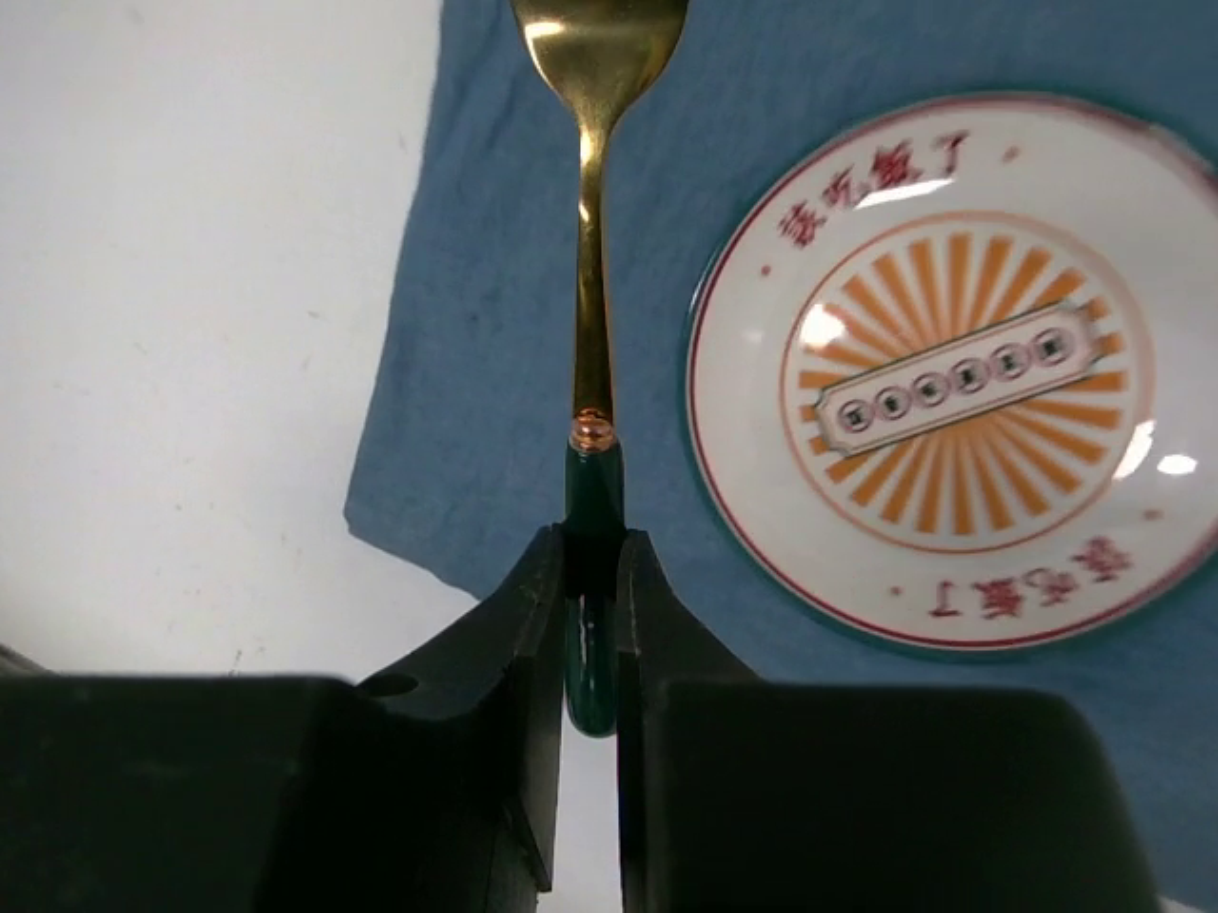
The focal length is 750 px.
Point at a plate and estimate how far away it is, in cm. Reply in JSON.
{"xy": [954, 379], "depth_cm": 27.2}
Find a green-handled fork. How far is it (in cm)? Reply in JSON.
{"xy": [598, 52], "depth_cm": 11.9}
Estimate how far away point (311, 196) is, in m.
0.36
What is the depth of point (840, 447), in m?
0.29
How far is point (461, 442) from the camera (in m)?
0.35
